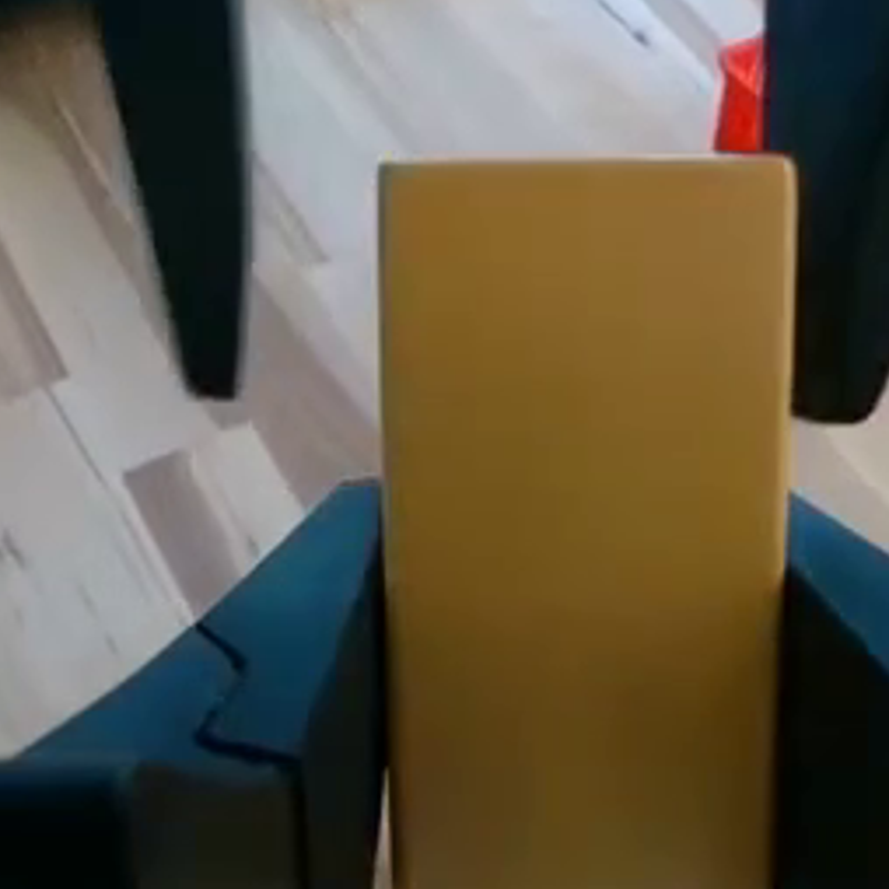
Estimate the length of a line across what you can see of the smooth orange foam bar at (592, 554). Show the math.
Physical size ≈ 2.9 cm
Endpoints: (383, 554), (782, 554)
Apparent size = 782 − 383 = 399 px
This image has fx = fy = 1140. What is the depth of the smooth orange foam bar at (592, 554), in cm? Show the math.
Depth = focal length × physical size / apparent size = 1140 × 2.9 / 399 = 8.3 cm
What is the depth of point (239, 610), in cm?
7.8
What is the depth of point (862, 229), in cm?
9.7
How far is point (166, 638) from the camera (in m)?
0.33
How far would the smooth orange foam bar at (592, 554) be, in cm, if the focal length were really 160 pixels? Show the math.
Depth = focal length × physical size / apparent size = 160 × 2.9 / 399 = 1.2 cm
